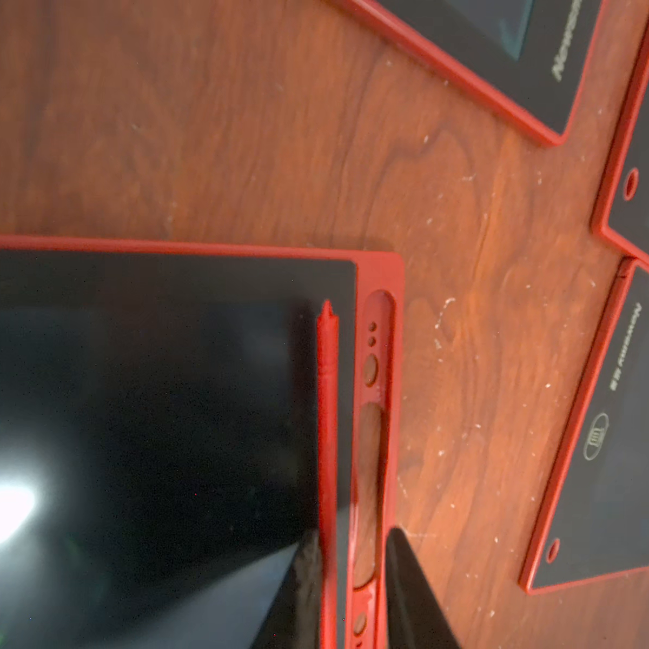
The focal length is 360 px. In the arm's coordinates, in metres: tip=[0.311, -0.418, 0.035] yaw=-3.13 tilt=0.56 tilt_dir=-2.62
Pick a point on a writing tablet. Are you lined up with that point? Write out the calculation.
Writing tablet: pixel (510, 48)
Where the gripper would land: (356, 536)
Offset right in the image ~ 0.048 m
Offset up in the image ~ 0.118 m
Image right, in the arm's axes = (cos(yaw), sin(yaw)) = (cos(-3.13), sin(-3.13)) = (-1.000, -0.012)
Image up, in the arm's axes = (-sin(yaw), cos(yaw)) = (0.012, -1.000)
Move = offset right * image right + offset up * image up = 0.048 * (-1.000, -0.012) + 0.118 * (0.012, -1.000) = (-0.047, -0.119) m
New position = tip + move = (0.311, -0.418) + (-0.047, -0.119) = (0.264, -0.537) m
Distance to move = sqrt((-0.047)**2 + (-0.119)**2) = 0.128 m
Lined up (within 0.02 m)? 0.128 >= 0.02, so no
